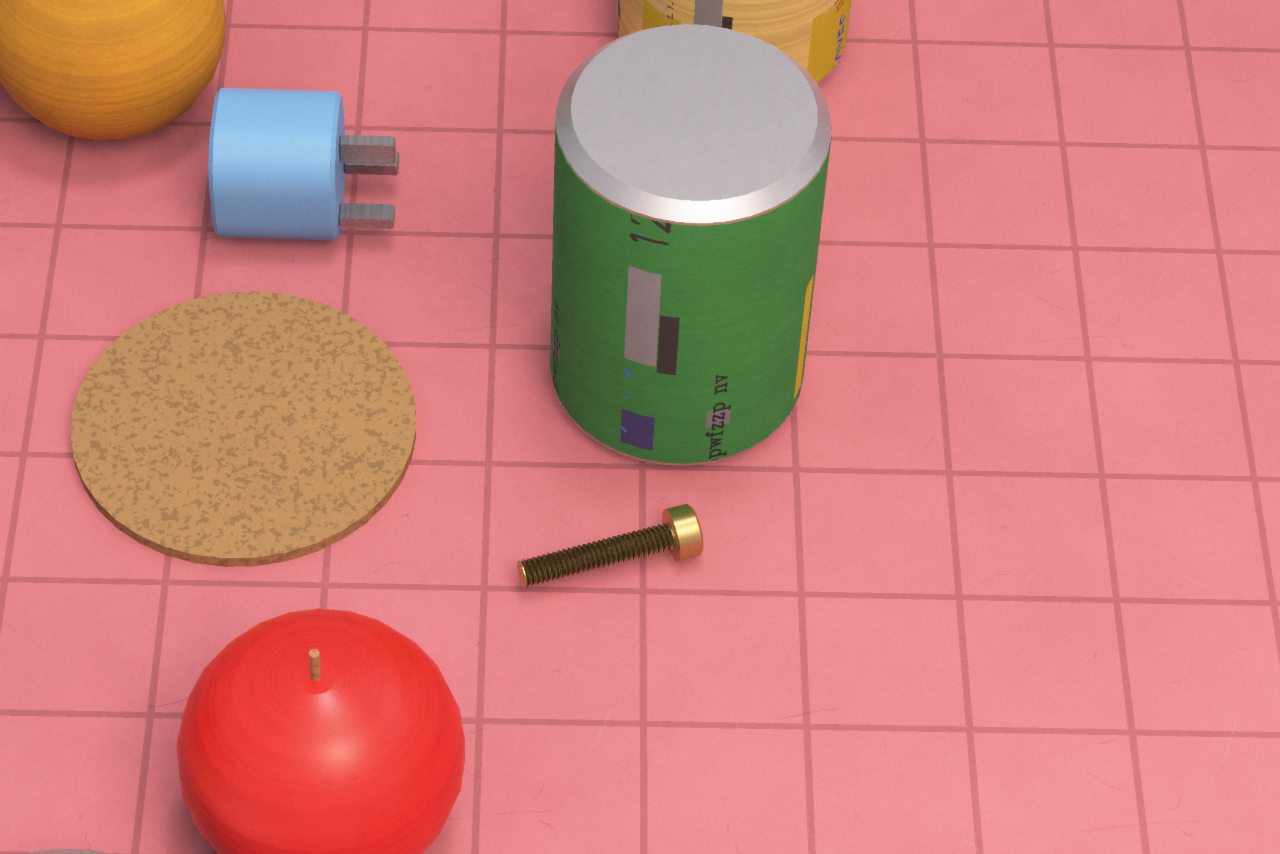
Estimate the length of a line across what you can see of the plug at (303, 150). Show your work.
Actual span: about 4.4 cm
Edges: (301, 238), (306, 91)
Apparent span = sqrt((306 - 301)^2 + (238 - 91)^2) = 147 px
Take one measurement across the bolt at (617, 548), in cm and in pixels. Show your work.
Actual span: about 5.2 cm
Edges: (518, 573), (700, 528)
Apparent span = sqrt((700 - 518)^2 + (573 - 528)^2) = 187 px
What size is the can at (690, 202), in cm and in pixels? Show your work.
Actual span: about 12.6 cm
Edges: (683, 465), (696, 25)
Apparent span = sqrt((696 - 683)^2 + (465 - 25)^2) = 440 px
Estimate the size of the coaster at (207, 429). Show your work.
Actual span: about 9.8 cm
Edges: (71, 429), (415, 429)
Apparent span = 415 - 71 = 344 px
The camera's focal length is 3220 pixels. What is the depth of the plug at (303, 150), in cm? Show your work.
Depth = focal length * actual span / apparent span = 3220 * 4.4 / 147 = 96.4 cm
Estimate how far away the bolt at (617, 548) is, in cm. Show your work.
Depth = focal length * actual span / apparent span = 3220 * 5.2 / 187 = 89.5 cm
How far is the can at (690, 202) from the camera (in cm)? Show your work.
Depth = focal length * actual span / apparent span = 3220 * 12.6 / 440 = 92.2 cm
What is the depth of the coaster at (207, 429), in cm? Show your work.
Depth = focal length * actual span / apparent span = 3220 * 9.8 / 344 = 91.7 cm
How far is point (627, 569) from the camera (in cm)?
89.9
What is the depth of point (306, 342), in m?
0.942
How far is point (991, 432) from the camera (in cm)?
93.5
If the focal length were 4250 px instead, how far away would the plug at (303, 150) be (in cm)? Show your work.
Depth = focal length * actual span / apparent span = 4250 * 4.4 / 147 = 127.2 cm
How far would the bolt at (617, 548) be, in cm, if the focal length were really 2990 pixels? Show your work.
Depth = focal length * actual span / apparent span = 2990 * 5.2 / 187 = 83.1 cm
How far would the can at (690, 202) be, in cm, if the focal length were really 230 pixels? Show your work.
Depth = focal length * actual span / apparent span = 230 * 12.6 / 440 = 6.6 cm
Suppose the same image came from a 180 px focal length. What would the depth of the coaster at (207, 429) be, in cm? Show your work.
Depth = focal length * actual span / apparent span = 180 * 9.8 / 344 = 5.1 cm
